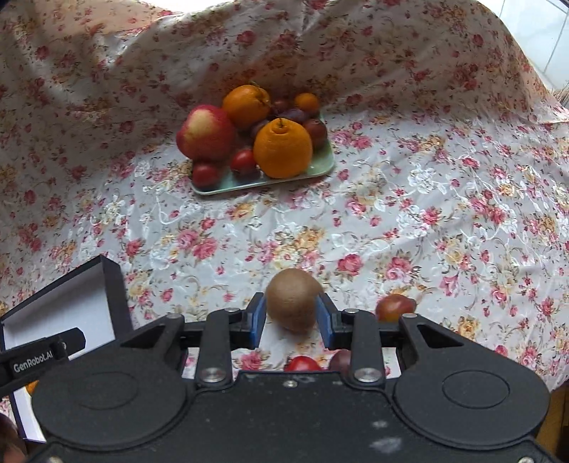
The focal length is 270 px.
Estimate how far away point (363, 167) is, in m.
0.317
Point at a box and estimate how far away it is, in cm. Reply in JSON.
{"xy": [88, 299], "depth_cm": 26.2}
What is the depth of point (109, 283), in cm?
23.6
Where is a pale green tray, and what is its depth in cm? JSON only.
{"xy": [323, 160], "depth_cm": 32.0}
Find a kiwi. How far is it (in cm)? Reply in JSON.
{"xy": [291, 291], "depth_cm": 21.9}
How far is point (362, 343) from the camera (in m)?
0.071
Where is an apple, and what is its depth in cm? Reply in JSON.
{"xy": [206, 137], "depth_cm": 28.3}
